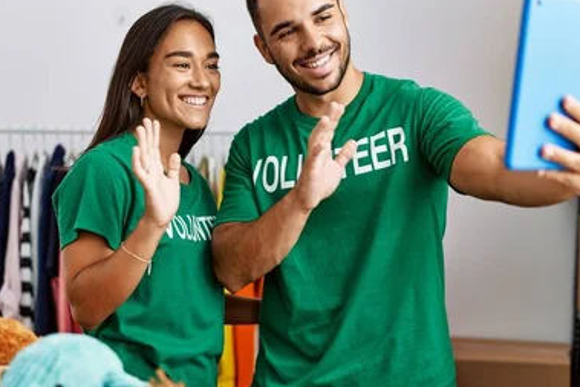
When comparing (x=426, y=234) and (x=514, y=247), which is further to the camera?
(x=514, y=247)

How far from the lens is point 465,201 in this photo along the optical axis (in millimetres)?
2797

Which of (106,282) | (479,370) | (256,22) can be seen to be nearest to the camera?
(106,282)

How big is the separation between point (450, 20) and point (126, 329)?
183cm

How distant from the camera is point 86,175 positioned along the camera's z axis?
135 cm

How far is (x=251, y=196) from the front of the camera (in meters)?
1.53

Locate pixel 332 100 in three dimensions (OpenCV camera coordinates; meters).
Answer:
(0.08, -0.18, 1.54)

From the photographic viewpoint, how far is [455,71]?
2767 mm

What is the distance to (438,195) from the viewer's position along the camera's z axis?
1.48 metres

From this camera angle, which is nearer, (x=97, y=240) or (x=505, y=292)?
(x=97, y=240)

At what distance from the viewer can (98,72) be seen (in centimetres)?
302

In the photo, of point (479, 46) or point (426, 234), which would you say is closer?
point (426, 234)

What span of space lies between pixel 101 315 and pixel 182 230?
213 millimetres

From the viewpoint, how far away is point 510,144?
0.85 meters

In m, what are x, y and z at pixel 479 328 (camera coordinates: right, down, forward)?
(0.66, 0.47, 2.80)

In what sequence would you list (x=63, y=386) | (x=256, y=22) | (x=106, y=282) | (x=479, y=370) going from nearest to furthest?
1. (x=63, y=386)
2. (x=106, y=282)
3. (x=256, y=22)
4. (x=479, y=370)

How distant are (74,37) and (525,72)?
248cm

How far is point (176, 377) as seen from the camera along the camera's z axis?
4.39ft

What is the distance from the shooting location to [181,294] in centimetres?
137

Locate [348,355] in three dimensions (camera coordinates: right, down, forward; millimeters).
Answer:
(103, 288, 1432)

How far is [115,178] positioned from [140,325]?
0.81 ft

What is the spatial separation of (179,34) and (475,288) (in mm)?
1661

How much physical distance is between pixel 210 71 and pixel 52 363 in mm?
861
